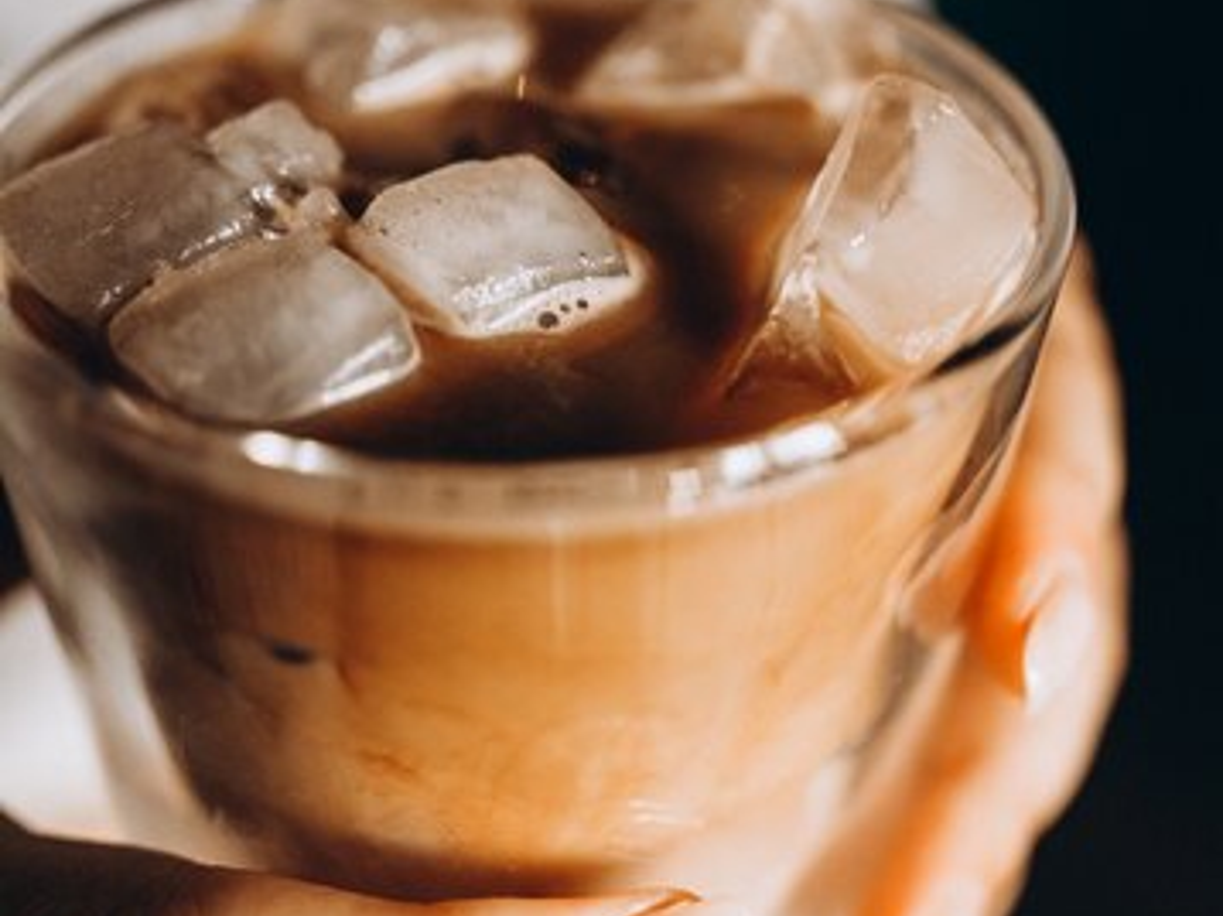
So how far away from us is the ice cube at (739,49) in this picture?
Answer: I'd say 10.1 in.
